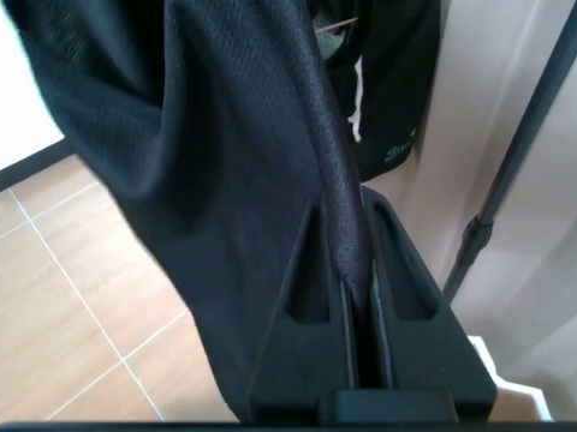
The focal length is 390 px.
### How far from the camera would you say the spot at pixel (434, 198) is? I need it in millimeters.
roughly 918 mm

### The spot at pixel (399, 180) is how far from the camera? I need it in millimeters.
roughly 957 mm

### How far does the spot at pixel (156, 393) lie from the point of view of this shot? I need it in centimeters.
roughly 113.9 cm

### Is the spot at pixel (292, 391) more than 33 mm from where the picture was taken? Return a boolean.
true

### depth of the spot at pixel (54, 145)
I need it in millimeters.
roughly 1720 mm

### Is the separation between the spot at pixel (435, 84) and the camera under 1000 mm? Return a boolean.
true

